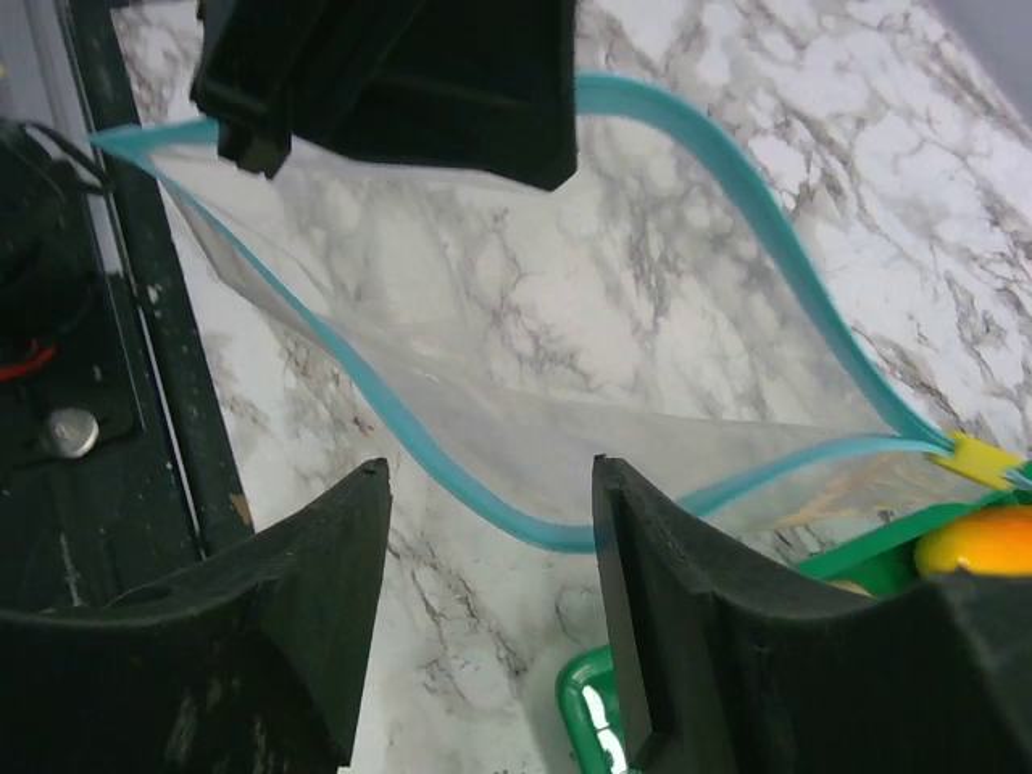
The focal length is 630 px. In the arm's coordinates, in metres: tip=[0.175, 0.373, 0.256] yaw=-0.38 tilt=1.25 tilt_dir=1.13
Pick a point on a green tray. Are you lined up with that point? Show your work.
Green tray: at (592, 710)
Going straight down, the gripper lands at: (450, 573)
Gap right in the image ≈ 0.070 m
Gap up in the image ≈ -0.070 m
Image right, in the arm's axes = (cos(yaw), sin(yaw)) = (cos(-0.38), sin(-0.38)) = (0.929, -0.371)
Image up, in the arm's axes = (-sin(yaw), cos(yaw)) = (0.371, 0.929)
Move = gap right × image right + gap up × image up = 0.070 × (0.929, -0.371) + (-0.070) × (0.371, 0.929) = (0.039, -0.091) m
Goal = tip + move = (0.175, 0.373) + (0.039, -0.091) = (0.214, 0.282) m
Length of the move = √(0.039² + (-0.091)²) = 0.099 m
Lined up (within 0.02 m)? 0.099 ≥ 0.02, so no
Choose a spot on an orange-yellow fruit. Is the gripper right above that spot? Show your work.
Orange-yellow fruit: at (987, 540)
Going straight down, the gripper lands at: (450, 573)
Gap right in the image ≈ 0.311 m
Gap up in the image ≈ 0.013 m
Image right, in the arm's axes = (cos(yaw), sin(yaw)) = (cos(-0.38), sin(-0.38)) = (0.929, -0.371)
Image up, in the arm's axes = (-sin(yaw), cos(yaw)) = (0.371, 0.929)
Move = gap right × image right + gap up × image up = 0.311 × (0.929, -0.371) + 0.013 × (0.371, 0.929) = (0.294, -0.103) m
Goal = tip + move = (0.175, 0.373) + (0.294, -0.103) = (0.469, 0.270) m
Length of the move = √(0.294² + (-0.103)²) = 0.312 m
Lined up (within 0.02 m)? 0.312 ≥ 0.02, so no
